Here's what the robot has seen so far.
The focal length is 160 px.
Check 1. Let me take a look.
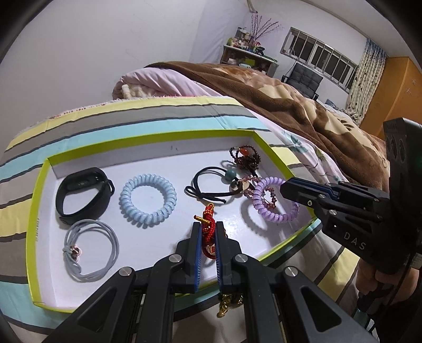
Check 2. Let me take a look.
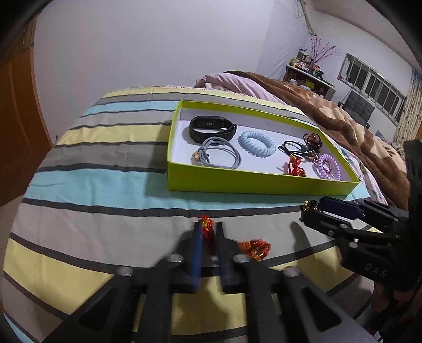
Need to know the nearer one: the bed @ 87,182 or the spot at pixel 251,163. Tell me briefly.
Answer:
The bed @ 87,182, it seems.
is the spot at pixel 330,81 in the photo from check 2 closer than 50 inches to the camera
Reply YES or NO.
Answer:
NO
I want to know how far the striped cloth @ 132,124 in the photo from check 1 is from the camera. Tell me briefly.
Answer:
Maybe 8.8 inches.
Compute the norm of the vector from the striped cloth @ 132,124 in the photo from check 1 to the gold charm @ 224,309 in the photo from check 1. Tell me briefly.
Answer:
Looks like 10.5 inches.
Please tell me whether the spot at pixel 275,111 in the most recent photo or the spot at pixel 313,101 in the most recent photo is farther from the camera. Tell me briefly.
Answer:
The spot at pixel 313,101 in the most recent photo is deeper.
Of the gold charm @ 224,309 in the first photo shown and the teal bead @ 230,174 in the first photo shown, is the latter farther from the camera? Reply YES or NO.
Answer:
YES
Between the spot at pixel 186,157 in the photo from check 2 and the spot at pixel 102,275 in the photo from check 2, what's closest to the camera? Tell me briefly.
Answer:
The spot at pixel 102,275 in the photo from check 2 is nearer the lens.
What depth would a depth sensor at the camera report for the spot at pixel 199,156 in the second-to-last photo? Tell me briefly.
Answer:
Around 8.1 inches.
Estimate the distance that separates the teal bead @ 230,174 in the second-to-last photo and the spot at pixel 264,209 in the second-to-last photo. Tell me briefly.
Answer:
roughly 2.2 inches
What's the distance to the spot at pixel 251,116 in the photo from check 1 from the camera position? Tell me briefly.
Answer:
Close to 13.2 inches.
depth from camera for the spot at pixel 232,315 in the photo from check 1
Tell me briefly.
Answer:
I'd estimate 3.9 inches.
